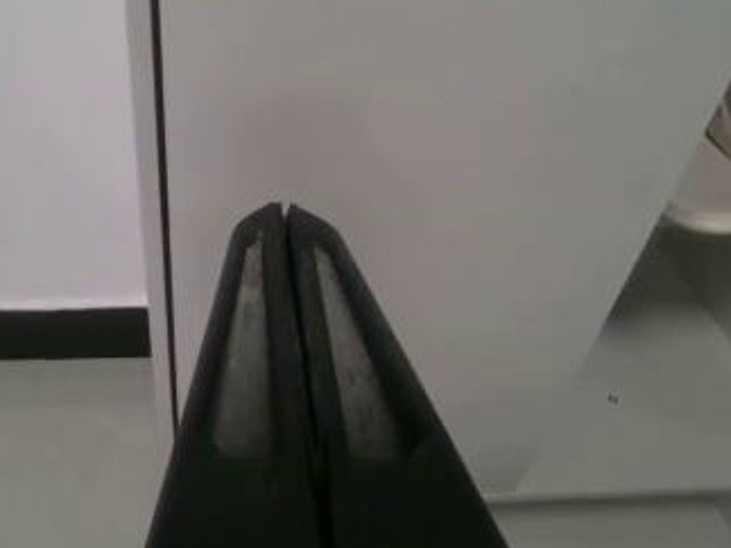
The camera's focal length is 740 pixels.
The estimated depth of pixel (514, 3) from the camera is 10.3 inches.
The direct distance between pixel (625, 456) and pixel (55, 139) works out to 18.2 inches.
In camera coordinates, pixel (415, 130) has a depth of 11.3 inches.
Pixel (440, 16) sits 10.1 inches from the camera.
The distance of pixel (460, 64) from pixel (440, 16) is about 0.8 inches.
The distance from the camera to pixel (55, 139) minus the distance to pixel (460, 64) comes out to 10.0 inches.
Pixel (492, 71) appears at a camera distance of 10.9 inches.
